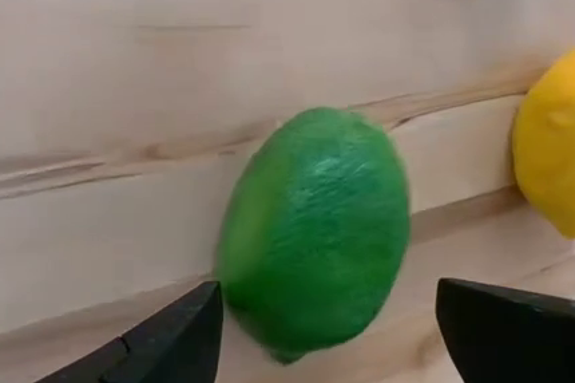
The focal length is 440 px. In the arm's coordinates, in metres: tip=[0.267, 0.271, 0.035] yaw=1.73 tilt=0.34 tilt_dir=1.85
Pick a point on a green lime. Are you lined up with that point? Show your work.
Green lime: at (317, 229)
Where the gripper would land: (329, 293)
Error right in the picture ≈ -0.002 m
Error up in the picture ≈ 0.017 m
Picture right, in the arm's axes = (cos(yaw), sin(yaw)) = (cos(1.73), sin(1.73)) = (-0.159, 0.987)
Picture up, in the arm's axes = (-sin(yaw), cos(yaw)) = (-0.987, -0.159)
Move = error right * picture right + error up * picture up = -0.002 * (-0.159, 0.987) + 0.017 * (-0.987, -0.159) = (-0.016, -0.005) m
Goal = tip + move = (0.267, 0.271) + (-0.016, -0.005) = (0.251, 0.266) m
Distance to move = sqrt((-0.016)^2 + (-0.005)^2) = 0.017 m
Lined up (within 0.02 m)? 0.017 < 0.02, so yes
